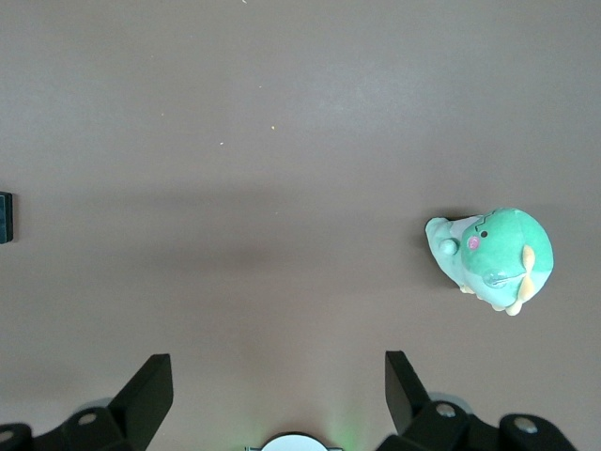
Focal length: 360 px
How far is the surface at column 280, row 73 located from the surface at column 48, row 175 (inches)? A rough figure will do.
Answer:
about 16 inches
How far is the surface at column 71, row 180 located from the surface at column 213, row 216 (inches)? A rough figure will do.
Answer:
about 9 inches
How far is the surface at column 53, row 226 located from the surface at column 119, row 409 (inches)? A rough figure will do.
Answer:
about 24 inches
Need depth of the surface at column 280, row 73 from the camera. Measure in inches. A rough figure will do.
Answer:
about 21 inches
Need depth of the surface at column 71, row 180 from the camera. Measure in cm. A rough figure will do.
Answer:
about 58 centimetres
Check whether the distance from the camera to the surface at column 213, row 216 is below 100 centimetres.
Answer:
yes
